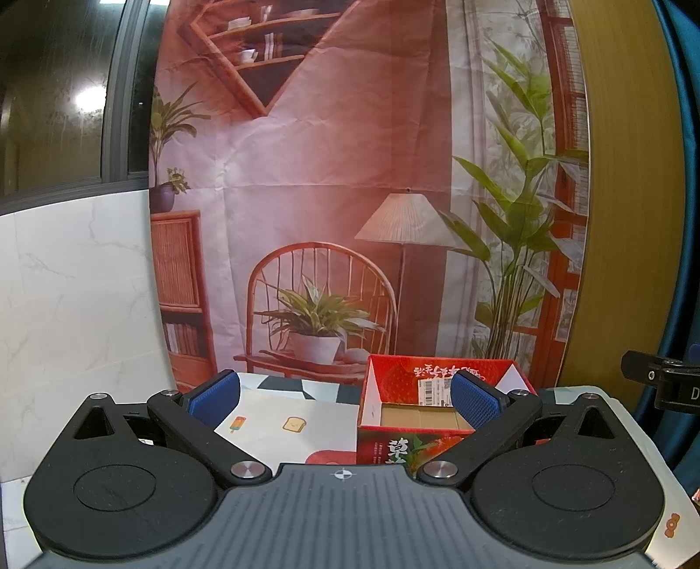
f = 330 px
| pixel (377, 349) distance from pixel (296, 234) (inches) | 14.1 |
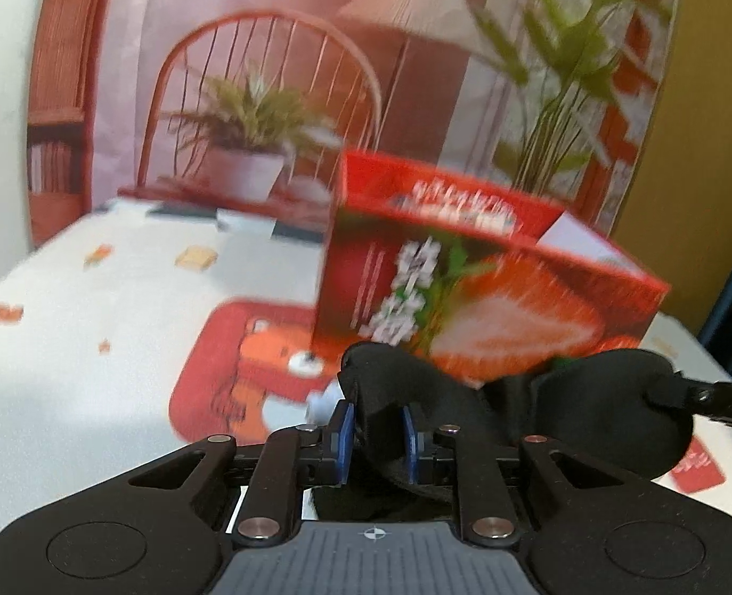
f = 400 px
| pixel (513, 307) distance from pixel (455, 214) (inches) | 8.4 |
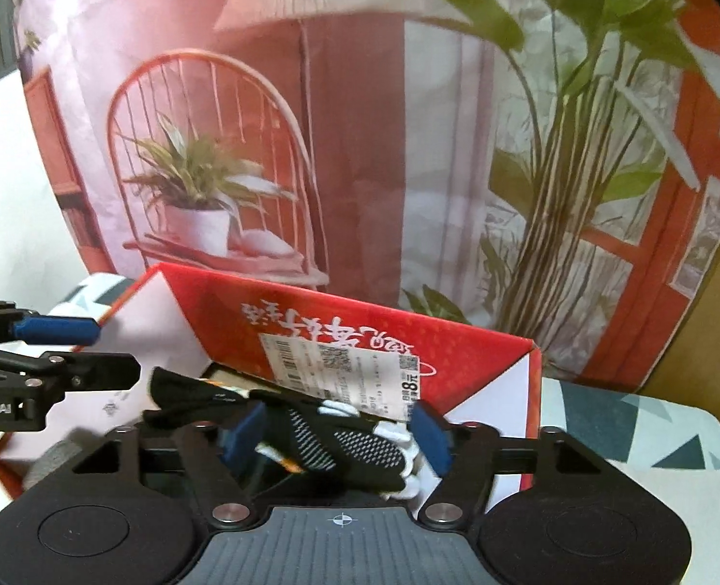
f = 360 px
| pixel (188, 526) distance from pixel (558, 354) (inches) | 20.3 |
